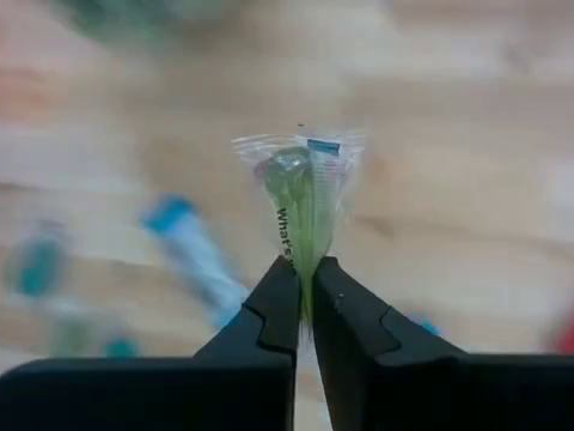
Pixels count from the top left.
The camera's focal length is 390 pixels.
<question>Find which of point (22, 265) and point (385, 250) lies farther from the camera.</question>
<answer>point (22, 265)</answer>
<question>Now find how far point (22, 129) is from point (298, 103). Roughly is fine.</question>
<answer>21 centimetres</answer>
<question>Not the pixel distance, the real one: how far is point (22, 265) from point (462, 59)? Roughly is fine.</question>
<answer>33 centimetres</answer>
